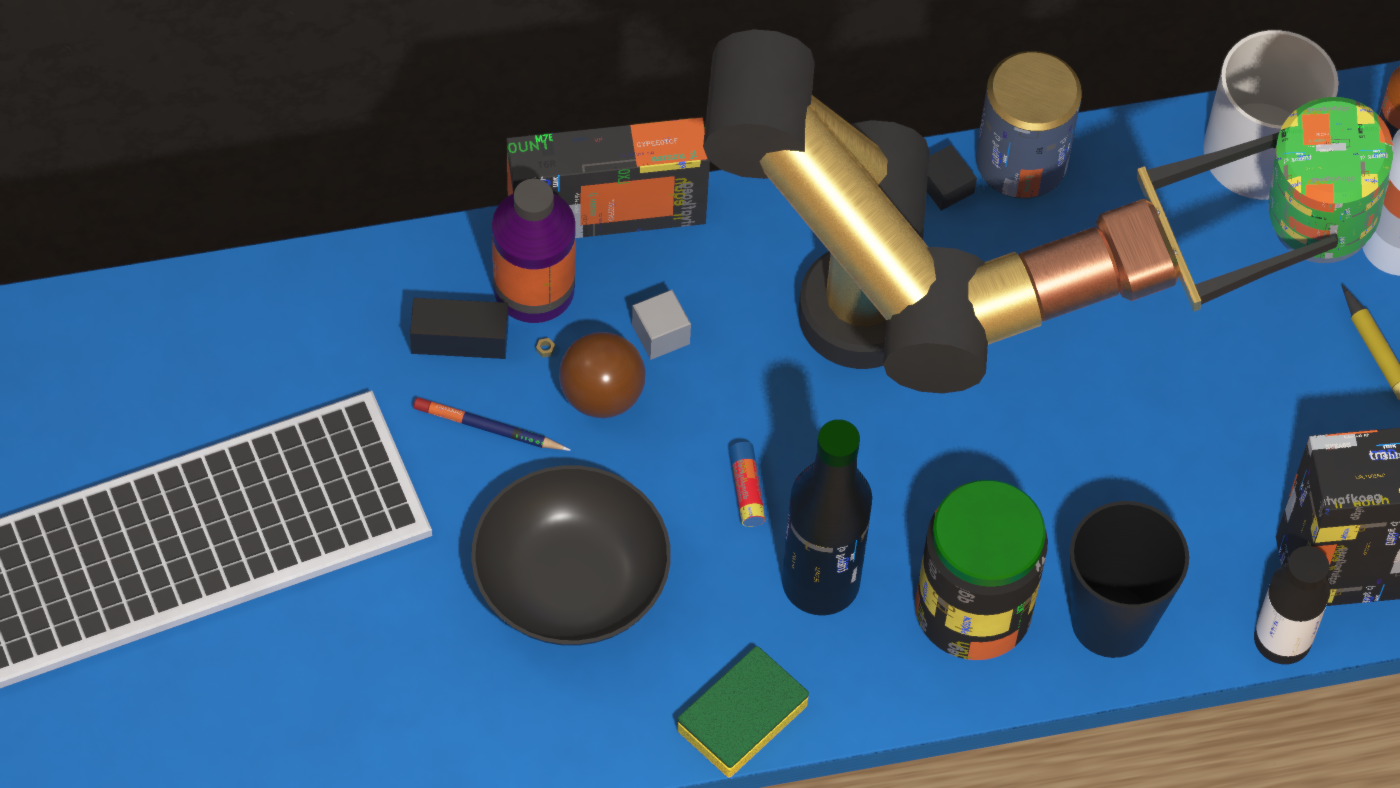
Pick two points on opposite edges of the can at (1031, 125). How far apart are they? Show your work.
Physical span ≈ 7.3 cm
Endpoints: (982, 117), (1073, 132)
Span in the image = √((1073 - 982)² + (132 - 117)²) = 92 px
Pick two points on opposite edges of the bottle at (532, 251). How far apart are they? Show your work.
Physical span ≈ 6.3 cm
Endpoints: (492, 251), (574, 251)
Span in the image = 574 - 492 = 82 px
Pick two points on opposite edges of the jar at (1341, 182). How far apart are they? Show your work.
Physical span ≈ 8.1 cm
Endpoints: (1273, 168), (1385, 191)
Span in the image = √((1385 - 1273)² + (191 - 168)²) = 114 px
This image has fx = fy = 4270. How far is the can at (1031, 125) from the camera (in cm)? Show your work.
Depth = focal length · physical span / span in the image = 4270 · 7.3 / 92 = 338.8 cm
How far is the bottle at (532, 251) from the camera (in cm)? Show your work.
Depth = focal length · physical span / span in the image = 4270 · 6.3 / 82 = 328.1 cm
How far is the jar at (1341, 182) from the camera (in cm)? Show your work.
Depth = focal length · physical span / span in the image = 4270 · 8.1 / 114 = 303.4 cm
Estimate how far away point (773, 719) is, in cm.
316.9
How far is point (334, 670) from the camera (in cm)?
320.4
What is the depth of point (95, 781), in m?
3.15
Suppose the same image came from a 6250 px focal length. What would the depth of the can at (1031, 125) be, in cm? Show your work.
Depth = focal length · physical span / span in the image = 6250 · 7.3 / 92 = 495.9 cm
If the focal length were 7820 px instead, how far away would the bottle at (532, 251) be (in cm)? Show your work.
Depth = focal length · physical span / span in the image = 7820 · 6.3 / 82 = 600.8 cm
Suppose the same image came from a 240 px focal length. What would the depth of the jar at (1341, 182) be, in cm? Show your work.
Depth = focal length · physical span / span in the image = 240 · 8.1 / 114 = 17.1 cm
